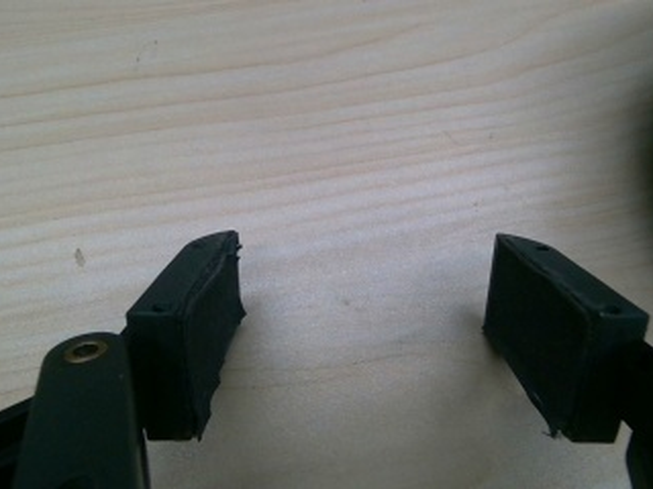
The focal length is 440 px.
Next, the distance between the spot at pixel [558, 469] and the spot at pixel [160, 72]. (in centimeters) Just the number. 16.1
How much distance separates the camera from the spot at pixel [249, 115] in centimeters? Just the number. 14.1
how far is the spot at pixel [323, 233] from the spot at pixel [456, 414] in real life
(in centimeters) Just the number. 5.5
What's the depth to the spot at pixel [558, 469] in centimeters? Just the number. 9.1
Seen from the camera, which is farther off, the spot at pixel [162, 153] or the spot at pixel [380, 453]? spot at pixel [162, 153]
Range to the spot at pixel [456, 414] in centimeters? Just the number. 9.6
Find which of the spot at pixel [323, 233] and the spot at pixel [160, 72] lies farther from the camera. spot at pixel [160, 72]
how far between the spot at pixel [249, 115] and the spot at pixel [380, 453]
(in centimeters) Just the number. 10.5
